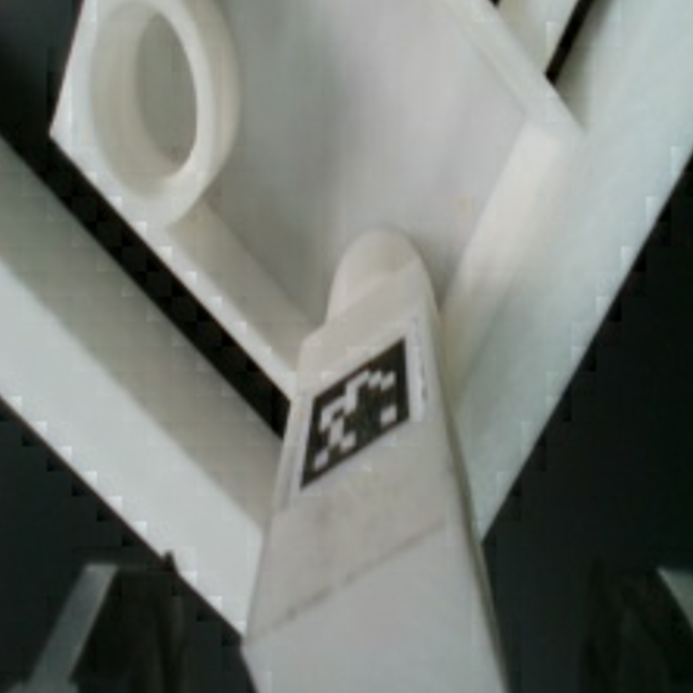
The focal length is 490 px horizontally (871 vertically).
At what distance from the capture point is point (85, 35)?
11.2 cm

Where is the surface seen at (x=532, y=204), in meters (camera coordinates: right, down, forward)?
(0.045, -0.019, 0.120)

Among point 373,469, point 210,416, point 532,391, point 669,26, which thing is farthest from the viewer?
point 210,416

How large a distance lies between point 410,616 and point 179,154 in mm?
110

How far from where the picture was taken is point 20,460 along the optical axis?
170mm

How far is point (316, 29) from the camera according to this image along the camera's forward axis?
135 millimetres

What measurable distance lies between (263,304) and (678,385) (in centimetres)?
12.9

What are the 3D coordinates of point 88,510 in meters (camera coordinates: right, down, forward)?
(-0.090, 0.032, 0.174)

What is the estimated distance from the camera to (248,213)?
0.483ft

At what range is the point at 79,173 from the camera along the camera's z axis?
147 mm

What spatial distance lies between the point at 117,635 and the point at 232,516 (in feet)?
0.215

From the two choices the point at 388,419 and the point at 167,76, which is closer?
the point at 388,419

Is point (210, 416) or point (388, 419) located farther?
point (210, 416)

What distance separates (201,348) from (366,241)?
0.186 feet

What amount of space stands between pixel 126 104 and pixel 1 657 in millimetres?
138

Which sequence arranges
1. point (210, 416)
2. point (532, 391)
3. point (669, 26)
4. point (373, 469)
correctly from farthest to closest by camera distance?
point (210, 416)
point (532, 391)
point (669, 26)
point (373, 469)

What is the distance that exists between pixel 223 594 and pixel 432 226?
0.086m

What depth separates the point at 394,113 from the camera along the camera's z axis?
0.139m

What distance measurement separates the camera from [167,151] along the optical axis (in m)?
0.143

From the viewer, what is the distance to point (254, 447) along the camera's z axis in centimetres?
15.2

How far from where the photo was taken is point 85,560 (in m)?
0.178

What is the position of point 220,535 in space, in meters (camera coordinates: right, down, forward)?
(-0.035, 0.030, 0.138)

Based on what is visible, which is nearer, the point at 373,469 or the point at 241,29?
the point at 373,469
